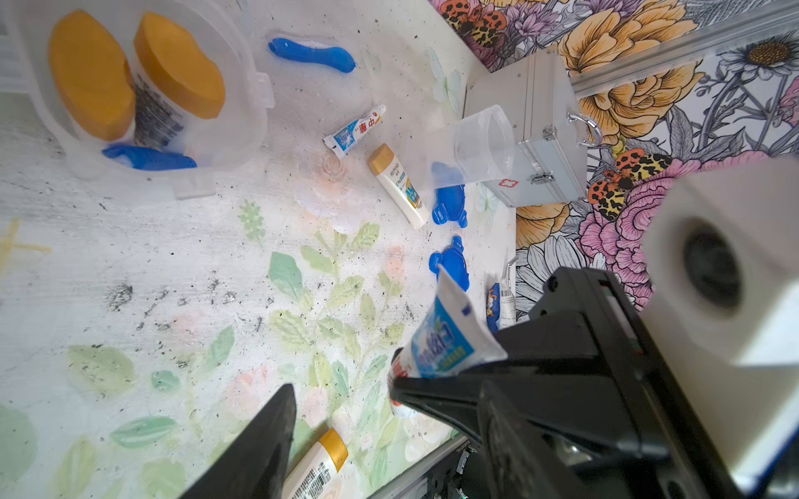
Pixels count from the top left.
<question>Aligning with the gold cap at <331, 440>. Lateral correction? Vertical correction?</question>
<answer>Roughly 63 mm to the left and 224 mm down.</answer>
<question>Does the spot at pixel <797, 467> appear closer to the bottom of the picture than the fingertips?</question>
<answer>Yes.</answer>
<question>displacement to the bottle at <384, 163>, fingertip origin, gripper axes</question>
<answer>Estimate: 8 mm to the left, 9 mm up and 305 mm forward.</answer>
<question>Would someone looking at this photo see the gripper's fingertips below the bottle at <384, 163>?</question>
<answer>Yes.</answer>
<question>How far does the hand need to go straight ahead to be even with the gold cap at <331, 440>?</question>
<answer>Roughly 114 mm ahead of the tips.</answer>
